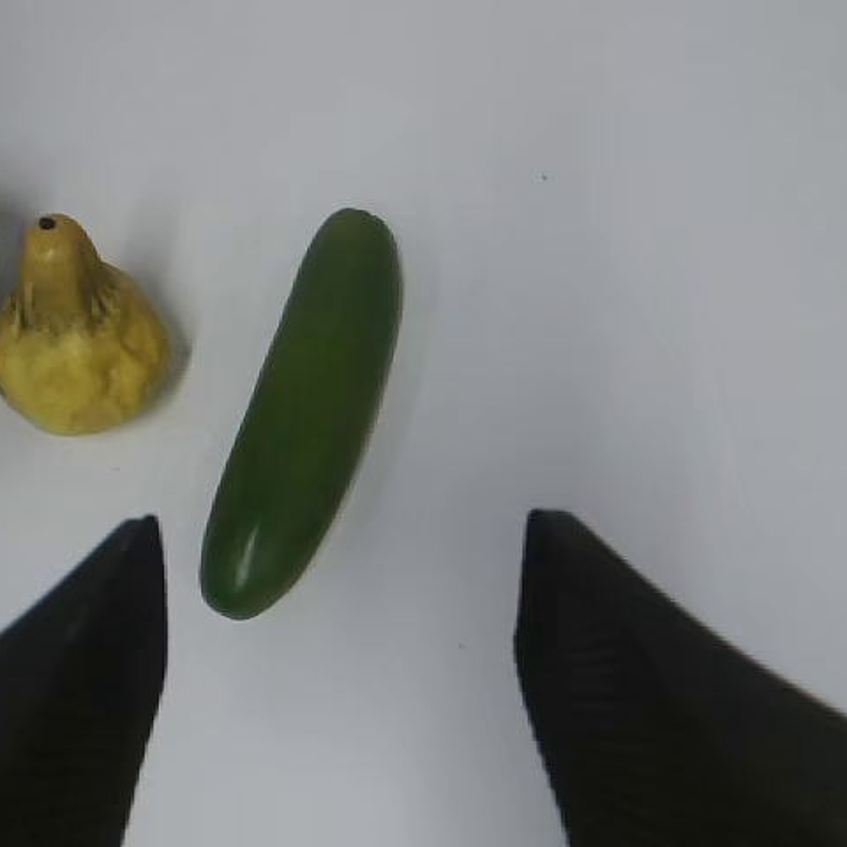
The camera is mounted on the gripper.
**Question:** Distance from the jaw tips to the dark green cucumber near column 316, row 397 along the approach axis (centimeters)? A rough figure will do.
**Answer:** 20

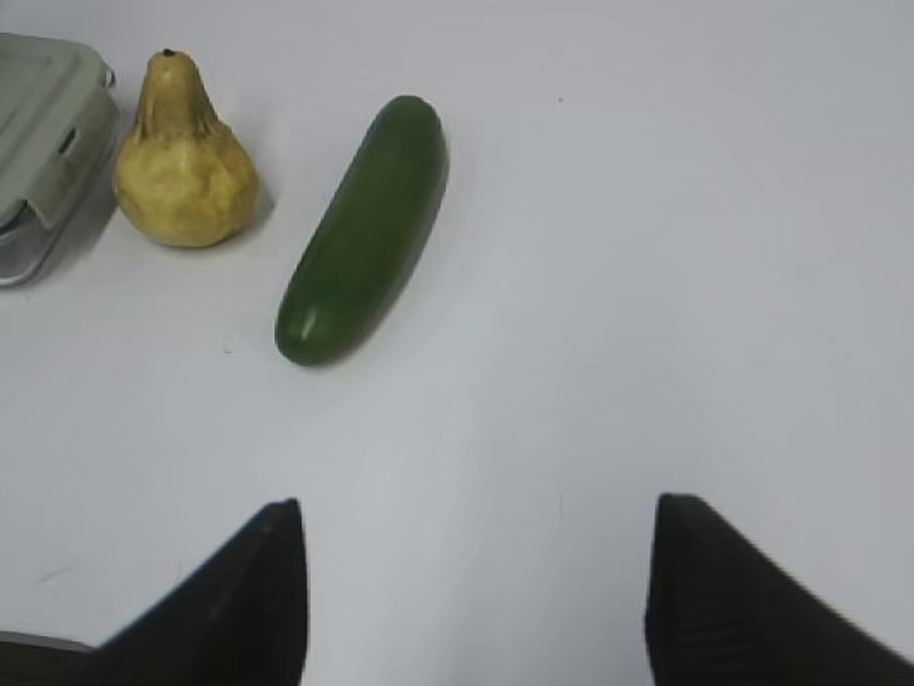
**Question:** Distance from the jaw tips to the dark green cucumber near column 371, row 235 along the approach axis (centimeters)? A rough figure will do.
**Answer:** 30

